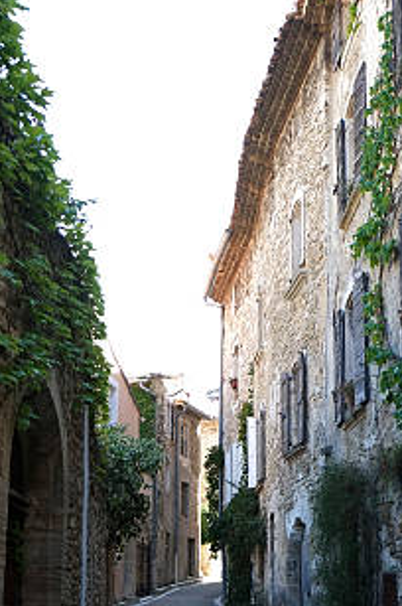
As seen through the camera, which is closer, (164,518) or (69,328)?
(69,328)

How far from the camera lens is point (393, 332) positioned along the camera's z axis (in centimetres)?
908

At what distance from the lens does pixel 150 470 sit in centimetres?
1506

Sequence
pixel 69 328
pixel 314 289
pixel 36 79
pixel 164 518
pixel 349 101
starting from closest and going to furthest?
1. pixel 36 79
2. pixel 69 328
3. pixel 349 101
4. pixel 314 289
5. pixel 164 518

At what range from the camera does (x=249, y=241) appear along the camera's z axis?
21.1 meters

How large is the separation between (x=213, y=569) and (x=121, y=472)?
29.8 m

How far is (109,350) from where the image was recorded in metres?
18.0

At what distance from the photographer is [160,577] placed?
29.2 m

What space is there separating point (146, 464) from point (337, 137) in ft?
19.6

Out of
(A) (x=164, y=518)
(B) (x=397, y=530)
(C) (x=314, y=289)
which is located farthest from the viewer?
(A) (x=164, y=518)

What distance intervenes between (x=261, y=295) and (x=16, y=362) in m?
13.9

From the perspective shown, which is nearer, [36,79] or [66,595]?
[36,79]

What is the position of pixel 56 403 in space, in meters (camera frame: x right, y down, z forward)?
(-1.05, 0.73, 6.57)

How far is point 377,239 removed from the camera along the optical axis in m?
9.73

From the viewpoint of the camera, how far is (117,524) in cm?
1343

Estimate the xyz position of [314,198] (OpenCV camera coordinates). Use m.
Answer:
(1.77, -1.60, 14.24)

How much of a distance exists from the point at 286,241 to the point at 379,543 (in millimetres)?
7945

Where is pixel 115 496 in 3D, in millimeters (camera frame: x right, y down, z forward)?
(-1272, 2845, 13183)

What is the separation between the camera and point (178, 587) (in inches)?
1224

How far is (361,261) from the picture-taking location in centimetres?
1067

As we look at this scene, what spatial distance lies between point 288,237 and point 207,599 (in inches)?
512

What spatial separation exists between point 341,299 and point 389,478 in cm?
346
